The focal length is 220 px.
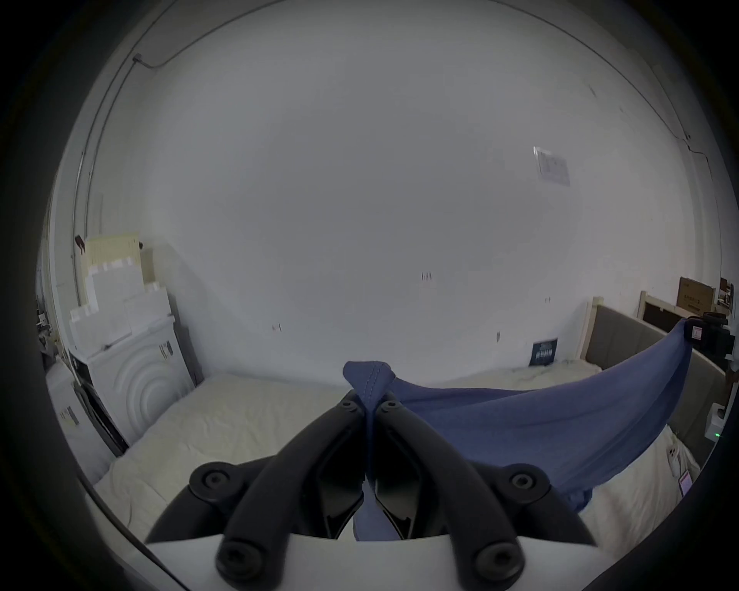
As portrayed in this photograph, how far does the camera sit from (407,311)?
0.84m

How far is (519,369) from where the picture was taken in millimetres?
841

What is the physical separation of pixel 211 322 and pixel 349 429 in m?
1.17

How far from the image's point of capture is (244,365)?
0.96 m

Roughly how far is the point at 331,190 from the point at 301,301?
44.9cm

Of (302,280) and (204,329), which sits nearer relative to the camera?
(302,280)

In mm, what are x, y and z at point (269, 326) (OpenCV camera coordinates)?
(-445, 135, 895)

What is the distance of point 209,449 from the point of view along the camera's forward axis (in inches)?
18.24

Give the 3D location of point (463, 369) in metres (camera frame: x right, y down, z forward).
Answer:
(0.420, 0.328, 0.887)

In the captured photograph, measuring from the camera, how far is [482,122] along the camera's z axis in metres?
0.64

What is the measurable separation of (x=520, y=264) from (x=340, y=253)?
29.35 inches

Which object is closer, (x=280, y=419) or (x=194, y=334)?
(x=280, y=419)

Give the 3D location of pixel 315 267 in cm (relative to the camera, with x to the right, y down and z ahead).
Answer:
(-21.2, -11.2, 82.2)

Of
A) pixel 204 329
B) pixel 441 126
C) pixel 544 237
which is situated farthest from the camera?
pixel 204 329

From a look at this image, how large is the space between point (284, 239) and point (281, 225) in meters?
0.06

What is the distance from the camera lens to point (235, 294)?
0.87 meters

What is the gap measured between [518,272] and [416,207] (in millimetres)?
508

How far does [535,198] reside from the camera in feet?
2.29

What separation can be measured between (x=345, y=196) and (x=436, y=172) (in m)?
0.35

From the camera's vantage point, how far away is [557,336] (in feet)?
2.73

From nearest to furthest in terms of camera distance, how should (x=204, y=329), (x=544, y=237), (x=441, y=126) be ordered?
(x=441, y=126) → (x=544, y=237) → (x=204, y=329)

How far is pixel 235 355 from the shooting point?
949mm

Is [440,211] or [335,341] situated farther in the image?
[335,341]
